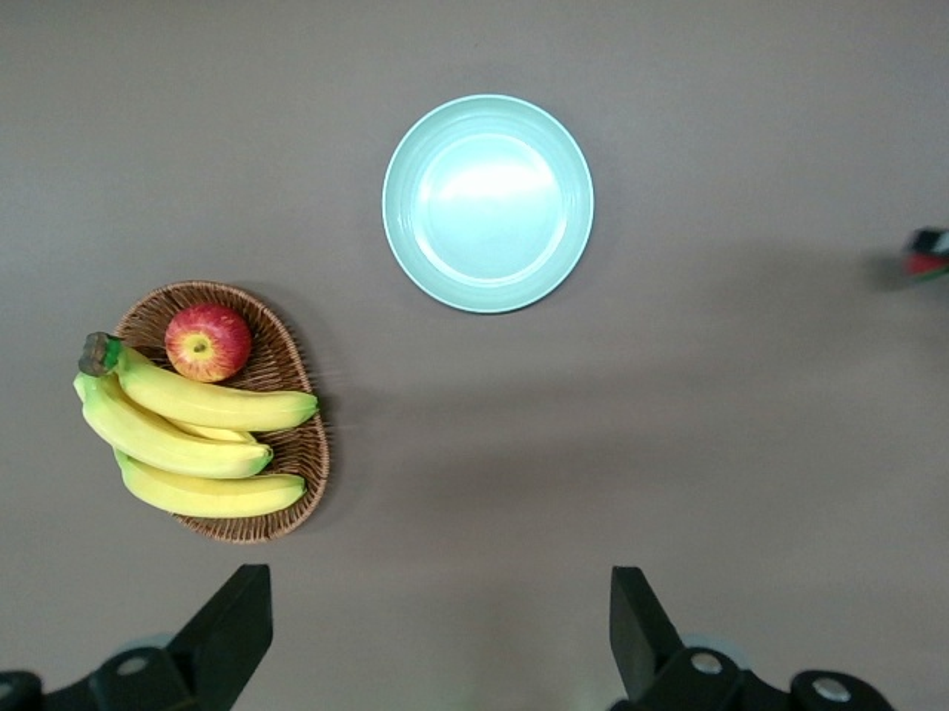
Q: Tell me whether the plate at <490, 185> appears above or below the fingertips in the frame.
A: above
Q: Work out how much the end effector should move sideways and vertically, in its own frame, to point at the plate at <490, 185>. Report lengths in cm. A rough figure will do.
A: right by 2; up by 20
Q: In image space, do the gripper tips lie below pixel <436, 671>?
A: no
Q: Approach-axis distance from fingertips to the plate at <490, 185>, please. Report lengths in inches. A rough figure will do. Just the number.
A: 16
